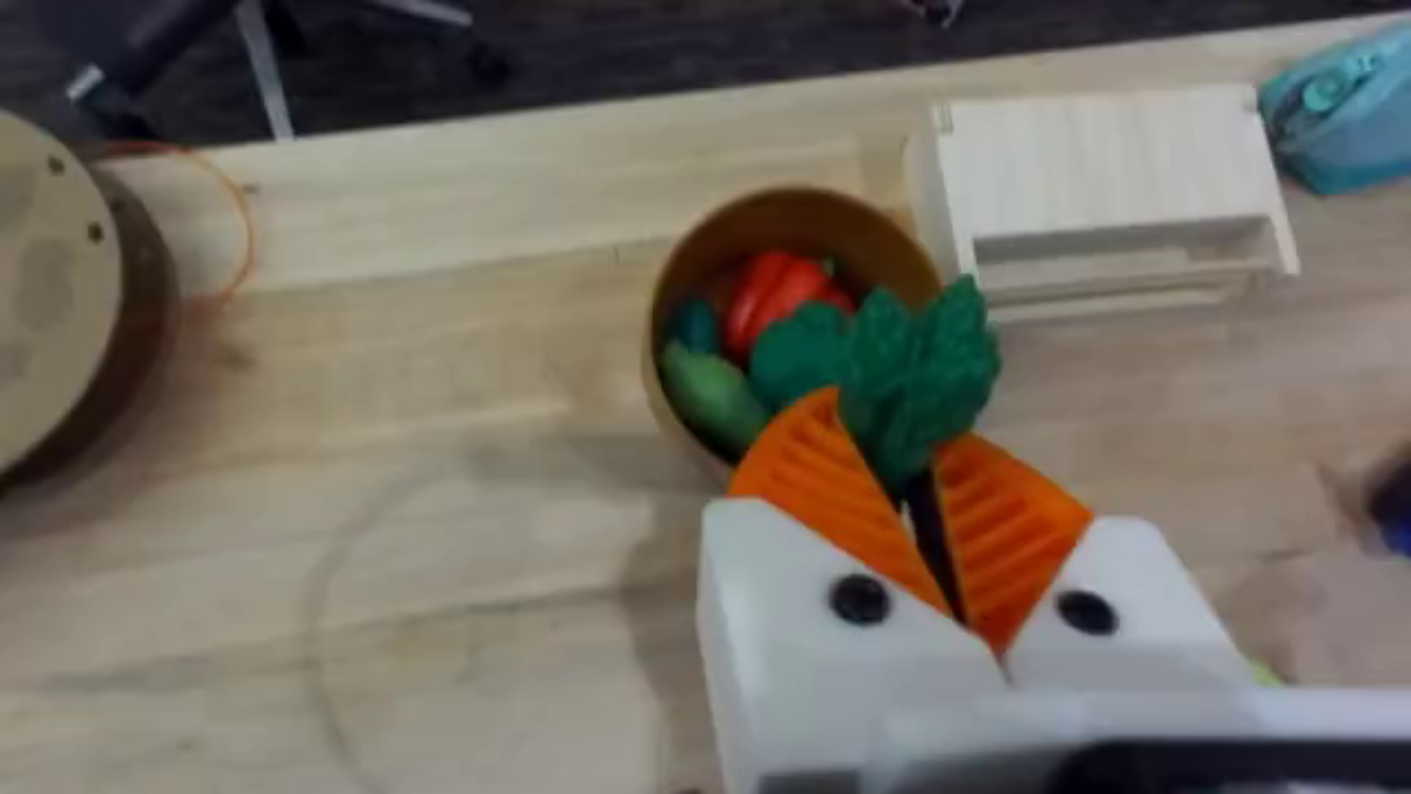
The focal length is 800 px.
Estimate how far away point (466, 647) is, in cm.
41.1
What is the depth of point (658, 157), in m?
0.47
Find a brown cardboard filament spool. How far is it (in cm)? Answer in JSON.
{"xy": [84, 263], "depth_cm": 38.9}
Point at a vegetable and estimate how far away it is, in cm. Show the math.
Position in the image: (785, 279)
Endpoints: (727, 319), (828, 272)
Size in pixels = sqrt((828 - 727)^2 + (319 - 272)^2) = 111 px
Actual size ≈ 5.5 cm
Distance = focal length * actual size / size in pixels = 800 * 5.5 / 111 = 39.6 cm
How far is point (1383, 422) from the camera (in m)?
0.47
